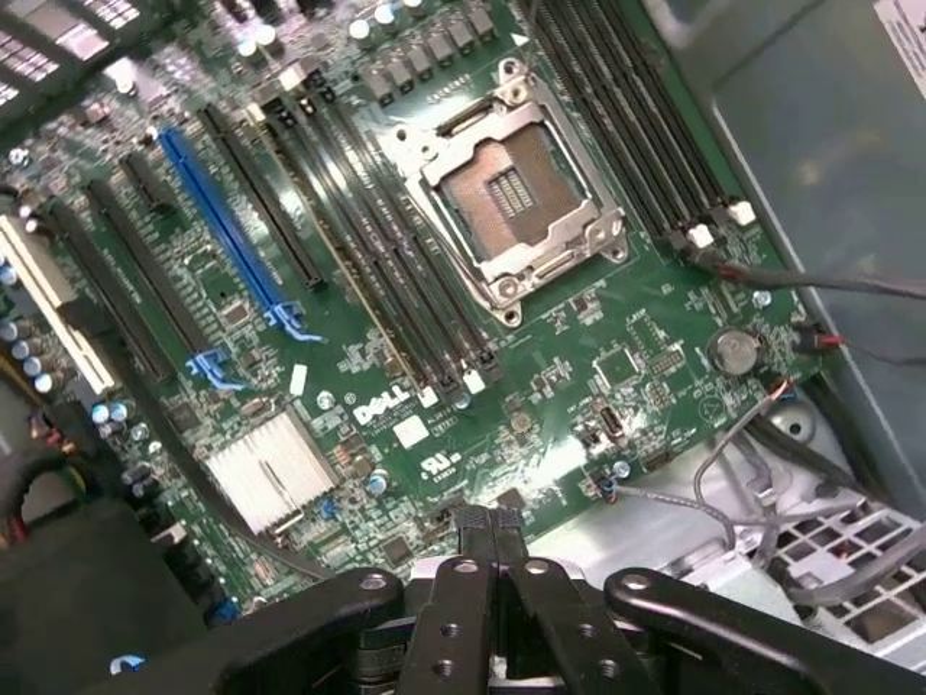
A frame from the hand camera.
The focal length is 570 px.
distance from camera to the heatsink at (x=271, y=471)?
a) 60 mm
b) 125 mm
c) 258 mm

c) 258 mm

The heatsink at (x=271, y=471): how wide?
a) 24 mm
b) 90 mm
c) 46 mm

c) 46 mm

How far back from the lens is the motherboard?
a) 115 mm
b) 79 mm
c) 169 mm
d) 247 mm

d) 247 mm

